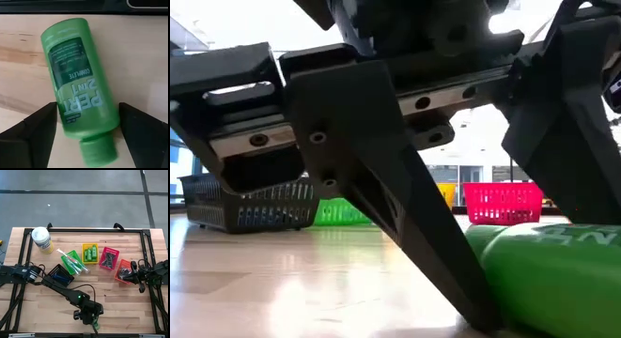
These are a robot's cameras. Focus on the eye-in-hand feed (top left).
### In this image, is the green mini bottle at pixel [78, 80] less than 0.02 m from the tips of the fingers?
no

